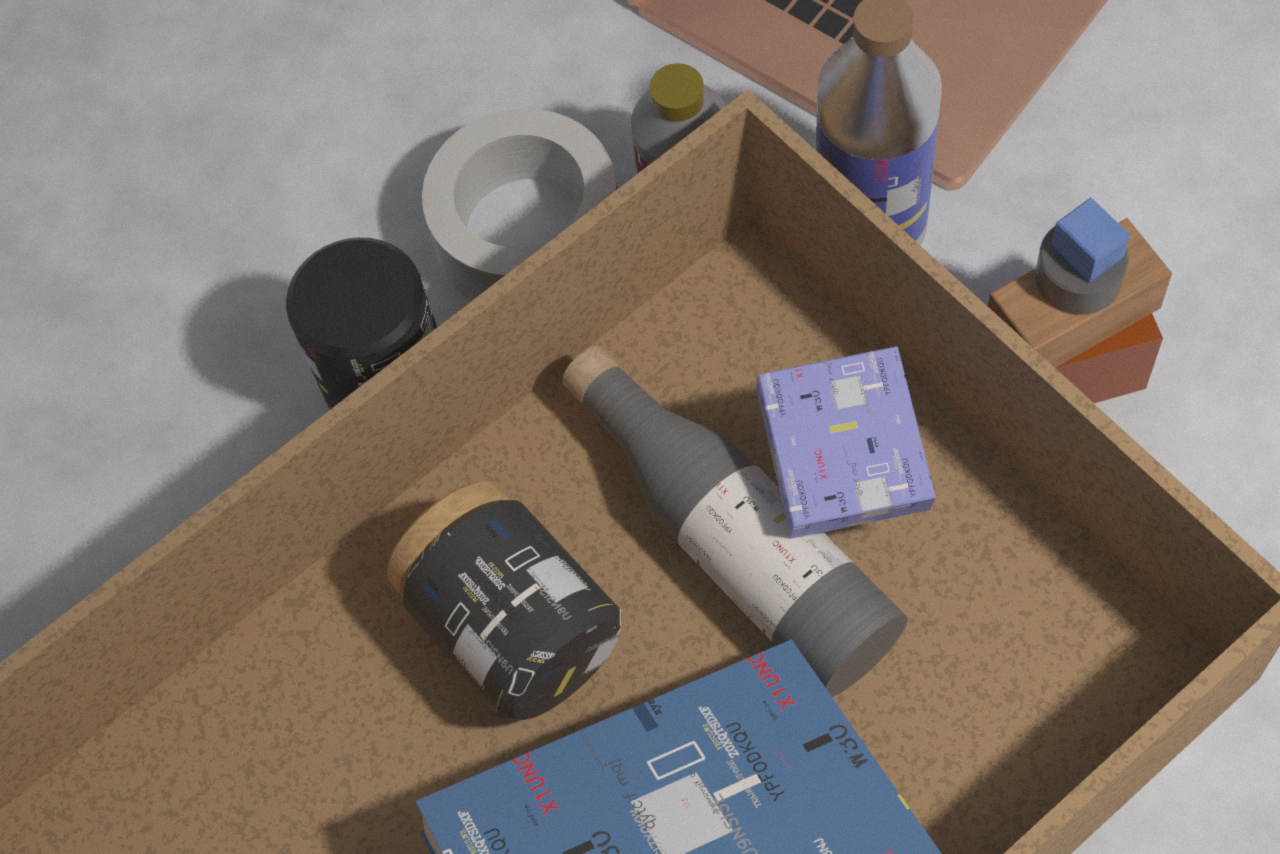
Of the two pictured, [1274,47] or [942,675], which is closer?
[942,675]

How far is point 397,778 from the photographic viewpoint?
1114 mm

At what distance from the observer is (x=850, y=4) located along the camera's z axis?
1.30 m

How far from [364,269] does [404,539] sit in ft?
0.49

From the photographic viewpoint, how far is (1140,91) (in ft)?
4.17

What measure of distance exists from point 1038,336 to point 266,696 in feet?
1.49

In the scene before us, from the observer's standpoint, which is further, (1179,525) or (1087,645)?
(1087,645)

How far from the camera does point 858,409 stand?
108.4 centimetres

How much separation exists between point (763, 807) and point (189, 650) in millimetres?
335

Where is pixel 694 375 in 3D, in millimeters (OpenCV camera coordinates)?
(31, -30, 1205)

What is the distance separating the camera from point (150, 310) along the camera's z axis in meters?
1.25

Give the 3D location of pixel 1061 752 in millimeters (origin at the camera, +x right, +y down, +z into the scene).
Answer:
(220, 170, 1096)

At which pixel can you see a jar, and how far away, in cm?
(503, 600), 106.4 cm

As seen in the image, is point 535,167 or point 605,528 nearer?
point 605,528

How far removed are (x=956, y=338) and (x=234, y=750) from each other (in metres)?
0.45

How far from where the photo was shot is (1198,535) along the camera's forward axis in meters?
1.03

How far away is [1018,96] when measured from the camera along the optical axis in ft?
4.14

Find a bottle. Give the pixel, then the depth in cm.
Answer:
[882,113], 109.4 cm

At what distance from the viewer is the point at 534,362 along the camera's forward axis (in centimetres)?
118.3
